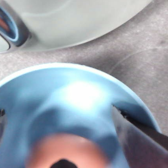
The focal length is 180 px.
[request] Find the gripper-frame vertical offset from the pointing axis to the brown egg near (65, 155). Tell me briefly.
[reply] Target offset 2cm down.
